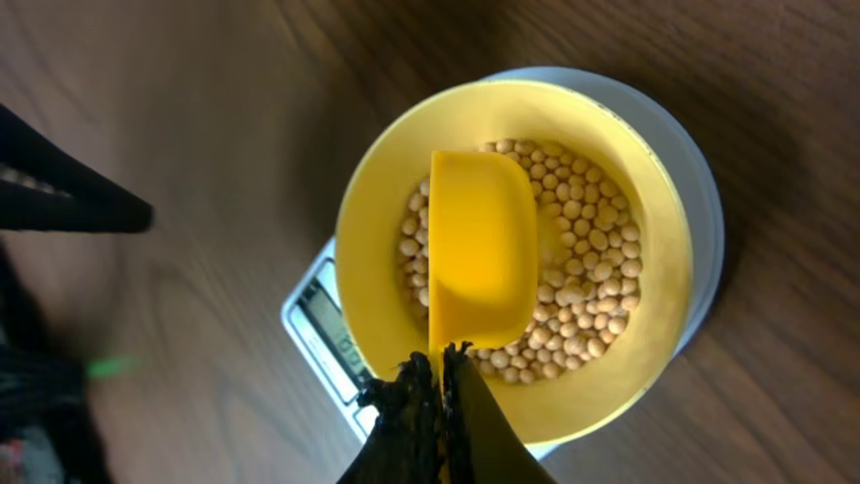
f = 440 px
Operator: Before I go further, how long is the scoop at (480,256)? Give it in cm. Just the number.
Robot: 5.7
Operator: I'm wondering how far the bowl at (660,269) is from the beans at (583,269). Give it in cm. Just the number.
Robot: 2.7
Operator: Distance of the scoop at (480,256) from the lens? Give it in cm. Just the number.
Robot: 12.0
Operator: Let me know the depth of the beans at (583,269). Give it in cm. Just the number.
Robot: 16.1
